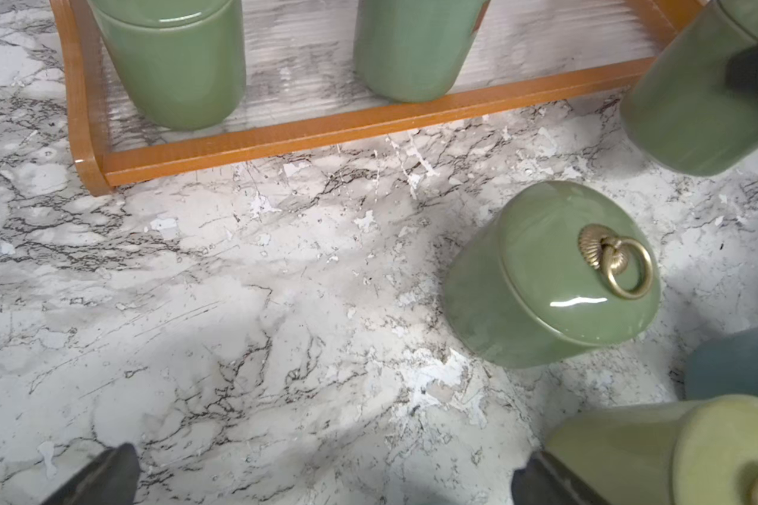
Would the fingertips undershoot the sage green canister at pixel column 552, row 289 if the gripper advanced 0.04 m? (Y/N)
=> Y
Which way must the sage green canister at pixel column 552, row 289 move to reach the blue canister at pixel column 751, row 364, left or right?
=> Right
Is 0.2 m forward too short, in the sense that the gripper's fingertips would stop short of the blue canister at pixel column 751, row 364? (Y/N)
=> N
